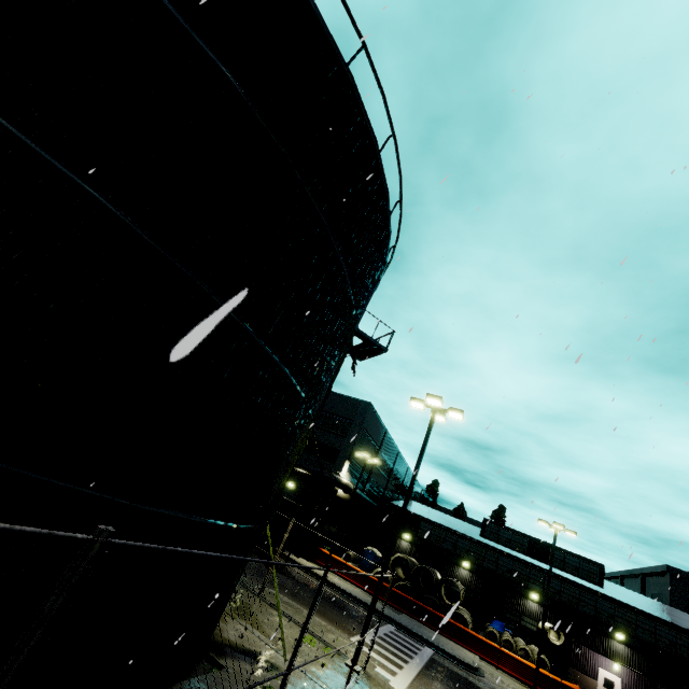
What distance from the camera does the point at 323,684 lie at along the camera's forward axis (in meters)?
9.25

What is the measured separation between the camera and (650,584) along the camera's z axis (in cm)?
4866

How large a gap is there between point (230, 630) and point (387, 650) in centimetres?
1007

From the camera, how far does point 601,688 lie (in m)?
27.9

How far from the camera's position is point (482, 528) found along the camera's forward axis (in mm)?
37219

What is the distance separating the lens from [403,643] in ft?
61.1

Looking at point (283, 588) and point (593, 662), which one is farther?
point (593, 662)

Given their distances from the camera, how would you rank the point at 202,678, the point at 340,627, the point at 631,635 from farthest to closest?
1. the point at 631,635
2. the point at 340,627
3. the point at 202,678

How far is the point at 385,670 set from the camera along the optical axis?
1345 cm

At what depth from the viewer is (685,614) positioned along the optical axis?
34344 mm

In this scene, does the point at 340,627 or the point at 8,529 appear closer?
the point at 8,529

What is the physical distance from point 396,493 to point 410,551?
16.0 meters

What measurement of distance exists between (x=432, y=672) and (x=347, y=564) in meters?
13.7

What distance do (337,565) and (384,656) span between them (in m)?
15.0

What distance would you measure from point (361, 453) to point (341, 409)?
211 inches

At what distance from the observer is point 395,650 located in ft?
54.4

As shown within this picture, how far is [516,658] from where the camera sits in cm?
2266

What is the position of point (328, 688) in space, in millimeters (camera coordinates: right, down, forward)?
(-415, 9150, 9164)

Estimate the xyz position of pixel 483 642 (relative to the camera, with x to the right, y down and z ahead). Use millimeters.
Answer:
(9554, 20400, 23609)

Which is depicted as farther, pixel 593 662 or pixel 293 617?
pixel 593 662

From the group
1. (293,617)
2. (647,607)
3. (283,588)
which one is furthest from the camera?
(647,607)

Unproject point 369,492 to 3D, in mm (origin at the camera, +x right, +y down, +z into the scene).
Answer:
(3009, 17604, 40969)

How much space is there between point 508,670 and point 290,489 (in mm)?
20868
